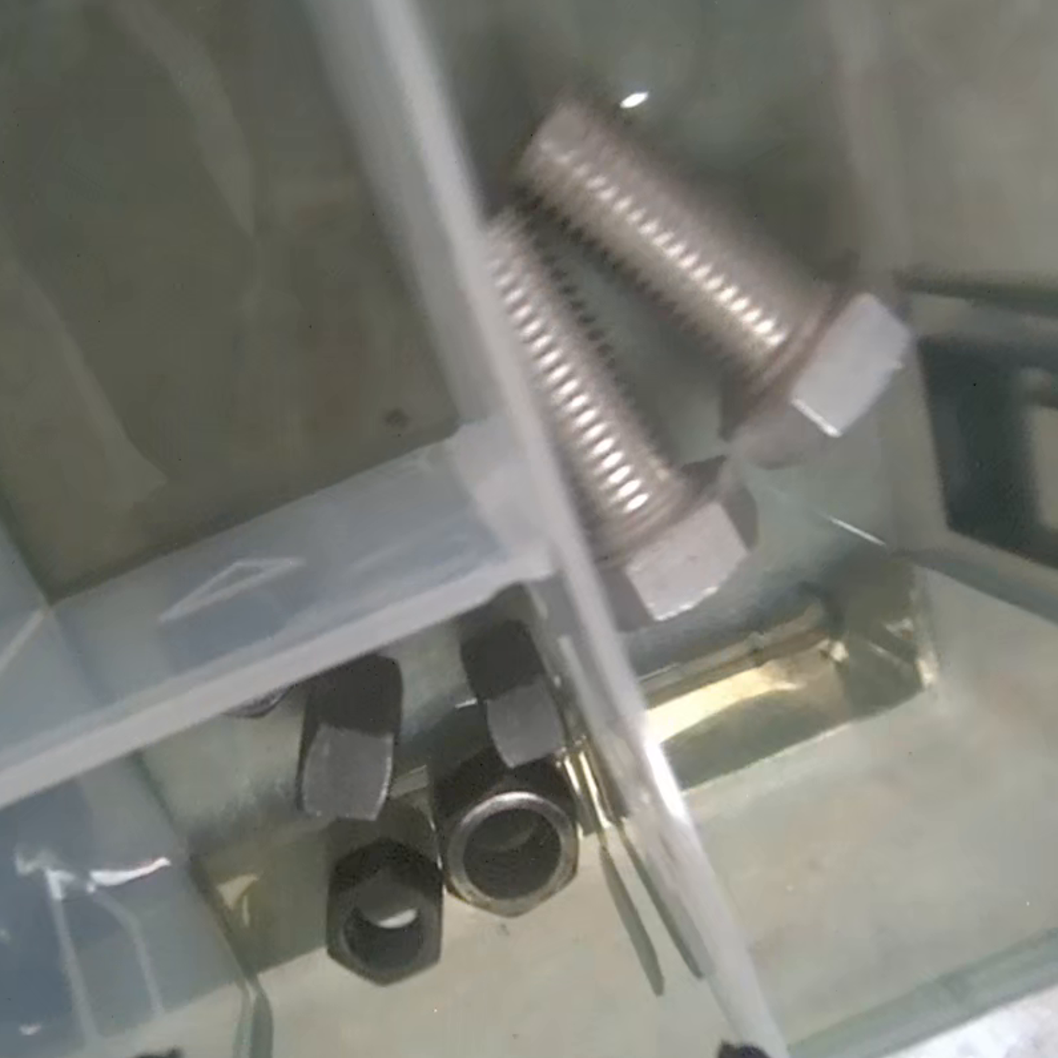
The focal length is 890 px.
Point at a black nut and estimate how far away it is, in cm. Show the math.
Position in the image: (385, 885)
Edge pixels: (328, 911), (442, 911)
Size in the image = 442 - 328 = 114 px
Physical size ~ 1.8 cm
Depth = focal length * physical size / size in the image = 890 * 1.8 / 114 = 14.1 cm
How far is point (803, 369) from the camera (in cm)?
11.1
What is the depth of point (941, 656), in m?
0.148
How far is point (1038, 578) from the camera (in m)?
0.120
